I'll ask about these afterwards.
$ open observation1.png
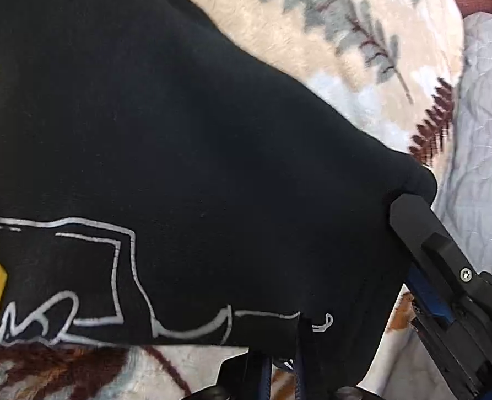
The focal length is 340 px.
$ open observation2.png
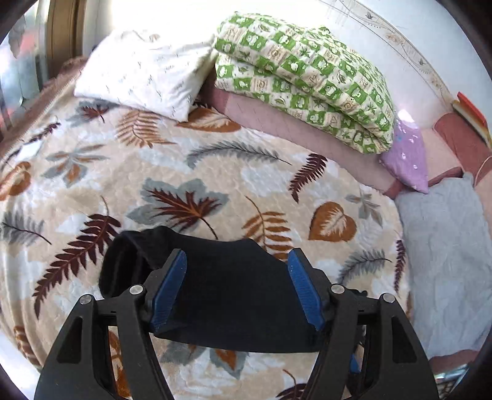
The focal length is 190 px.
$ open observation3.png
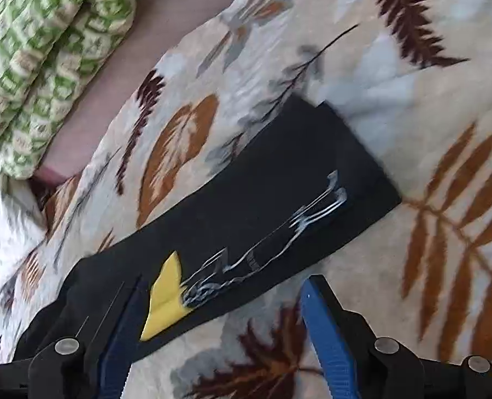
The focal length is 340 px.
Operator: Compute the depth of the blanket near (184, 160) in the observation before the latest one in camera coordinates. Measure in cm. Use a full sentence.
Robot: The blanket near (184, 160) in the observation before the latest one appears at a camera distance of 36 centimeters.
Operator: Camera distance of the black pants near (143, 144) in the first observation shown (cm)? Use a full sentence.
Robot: Seen from the camera, the black pants near (143, 144) in the first observation shown lies at a depth of 9 centimeters.
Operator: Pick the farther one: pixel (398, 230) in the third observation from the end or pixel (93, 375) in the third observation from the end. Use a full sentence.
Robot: Depth comparison of pixel (398, 230) in the third observation from the end and pixel (93, 375) in the third observation from the end: the farther is pixel (398, 230) in the third observation from the end.
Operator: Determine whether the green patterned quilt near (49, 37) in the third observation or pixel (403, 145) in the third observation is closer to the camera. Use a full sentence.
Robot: Of the two, the green patterned quilt near (49, 37) in the third observation and pixel (403, 145) in the third observation, the one nearest the camera is pixel (403, 145) in the third observation.
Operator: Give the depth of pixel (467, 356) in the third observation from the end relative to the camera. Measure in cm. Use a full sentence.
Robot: The distance from the camera to pixel (467, 356) in the third observation from the end is 13 centimeters.
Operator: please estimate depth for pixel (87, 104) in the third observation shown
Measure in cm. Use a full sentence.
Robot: From where the picture was taken, pixel (87, 104) in the third observation shown is about 53 centimeters away.
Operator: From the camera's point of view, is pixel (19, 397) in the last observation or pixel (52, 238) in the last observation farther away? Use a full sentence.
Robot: Of pixel (52, 238) in the last observation and pixel (19, 397) in the last observation, the more distant from the viewpoint is pixel (52, 238) in the last observation.
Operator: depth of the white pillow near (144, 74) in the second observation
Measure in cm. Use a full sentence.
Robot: The camera depth at the white pillow near (144, 74) in the second observation is 34 centimeters.
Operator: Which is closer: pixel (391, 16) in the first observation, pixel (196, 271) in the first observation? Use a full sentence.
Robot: Out of pixel (391, 16) in the first observation and pixel (196, 271) in the first observation, closest to the camera is pixel (196, 271) in the first observation.
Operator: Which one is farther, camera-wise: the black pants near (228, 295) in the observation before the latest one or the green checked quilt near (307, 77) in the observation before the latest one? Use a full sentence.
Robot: Of the black pants near (228, 295) in the observation before the latest one and the green checked quilt near (307, 77) in the observation before the latest one, the one farther from the camera is the green checked quilt.
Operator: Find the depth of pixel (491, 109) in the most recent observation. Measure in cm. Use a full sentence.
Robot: The distance between the lens and pixel (491, 109) in the most recent observation is 15 centimeters.
